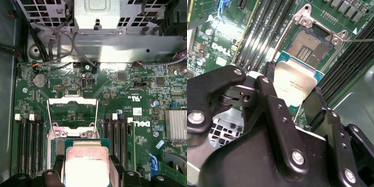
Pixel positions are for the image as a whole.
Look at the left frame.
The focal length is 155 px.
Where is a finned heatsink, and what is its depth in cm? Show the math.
Location: (182, 124)
Edge pixels: (182, 110), (183, 139)
Apparent span = sqrt((183 - 182)^2 + (139 - 110)^2) = 29 px
True span ≈ 4.2 cm
Depth = focal length * true span / apparent span = 155 * 4.2 / 29 = 22.4 cm
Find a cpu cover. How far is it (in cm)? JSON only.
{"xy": [72, 99], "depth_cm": 18.4}
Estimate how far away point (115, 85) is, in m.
0.233
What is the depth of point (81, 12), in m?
0.159
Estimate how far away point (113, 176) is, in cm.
12.7
